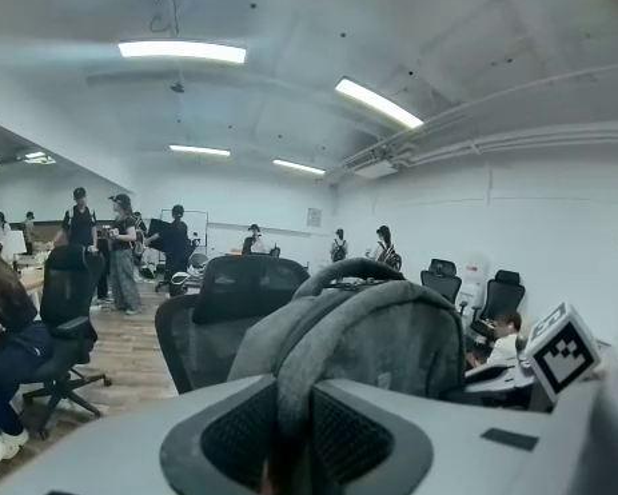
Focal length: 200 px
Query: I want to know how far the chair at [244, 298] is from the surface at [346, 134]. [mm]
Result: 4685 millimeters
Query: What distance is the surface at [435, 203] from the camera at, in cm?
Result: 356.0 centimeters
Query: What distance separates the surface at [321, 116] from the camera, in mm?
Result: 3765 millimeters
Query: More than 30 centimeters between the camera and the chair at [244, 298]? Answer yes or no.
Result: Yes
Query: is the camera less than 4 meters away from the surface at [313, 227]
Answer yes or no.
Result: No
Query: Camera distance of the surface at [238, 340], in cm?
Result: 49.3 centimeters
